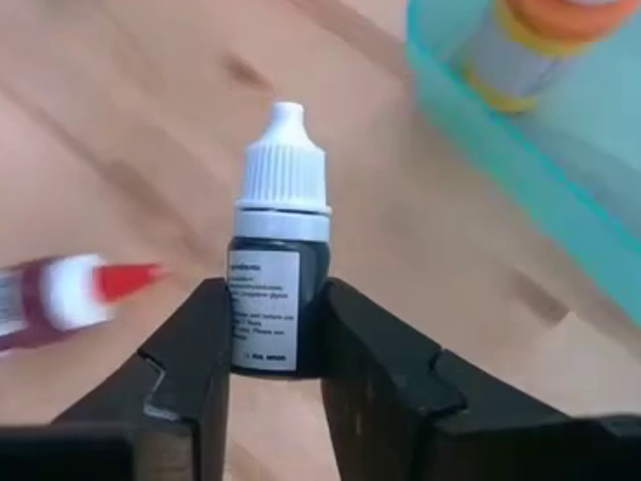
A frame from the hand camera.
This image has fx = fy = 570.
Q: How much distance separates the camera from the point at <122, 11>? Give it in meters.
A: 0.244 meters
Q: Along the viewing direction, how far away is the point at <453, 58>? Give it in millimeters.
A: 228 millimeters
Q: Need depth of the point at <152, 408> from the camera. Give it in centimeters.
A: 6.0 centimeters
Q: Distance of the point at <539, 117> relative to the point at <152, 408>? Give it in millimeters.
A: 207 millimeters
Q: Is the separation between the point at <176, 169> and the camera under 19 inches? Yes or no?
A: yes
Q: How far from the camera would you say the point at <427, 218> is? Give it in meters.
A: 0.228 meters
